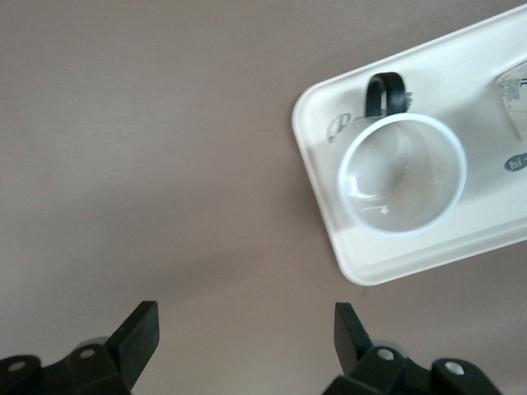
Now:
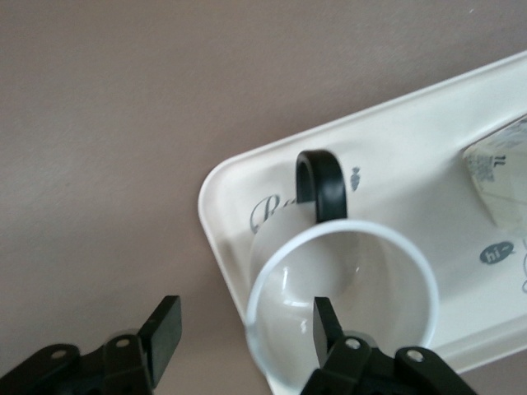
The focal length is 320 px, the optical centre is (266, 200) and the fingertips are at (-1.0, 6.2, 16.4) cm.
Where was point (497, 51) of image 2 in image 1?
out of view
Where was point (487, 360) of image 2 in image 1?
[502, 245]
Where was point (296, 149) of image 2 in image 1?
[365, 77]
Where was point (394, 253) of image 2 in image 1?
[435, 143]
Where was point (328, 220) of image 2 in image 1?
[393, 116]
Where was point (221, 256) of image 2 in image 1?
[308, 157]
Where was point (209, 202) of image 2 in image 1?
[299, 117]
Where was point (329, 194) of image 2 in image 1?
[395, 99]
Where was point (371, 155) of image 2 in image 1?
[423, 82]
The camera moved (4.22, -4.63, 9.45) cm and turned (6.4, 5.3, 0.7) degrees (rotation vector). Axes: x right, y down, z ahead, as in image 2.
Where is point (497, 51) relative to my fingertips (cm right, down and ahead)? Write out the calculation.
Match in image 1: out of view, so can't triangulate
Depth by eye ≈ 22.4 cm
Right of the camera ≈ 16.4 cm
Down from the camera ≈ -10.6 cm
Offset = (right, down, depth) − fingertips = (16.4, -10.6, 22.4) − (-1.0, 6.2, 16.4) = (17.4, -16.8, 6.0) cm
Is that point where the fingertips would close? no
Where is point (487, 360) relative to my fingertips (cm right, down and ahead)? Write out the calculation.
Match in image 1: (502, 245)
Lens distortion: small
Without the rotation = (502, 245) rotated by (-6.4, -5.3, -0.7) degrees = (464, 276)
Shift in y = 276 − 360 = -84 px
Pixels from centre = 276 − 200 = 76 px
Depth = (focal length × move down − pixels from centre × move ahead) ÷ shift = (320 × (-4.63) − 76 × 9.45) ÷ (-84) = (-1481.6 − 718.2) ÷ (-84) = -2199.8 ÷ (-84) = 26.2 cm
Right of the camera ≈ 18.4 cm
Down from the camera ≈ 13.2 cm
Offset = (right, down, depth) − fingertips = (18.4, 13.2, 26.2) − (-1.0, 6.2, 16.4) = (19.4, 7.0, 9.8) cm
Is that point where the fingertips would close? no
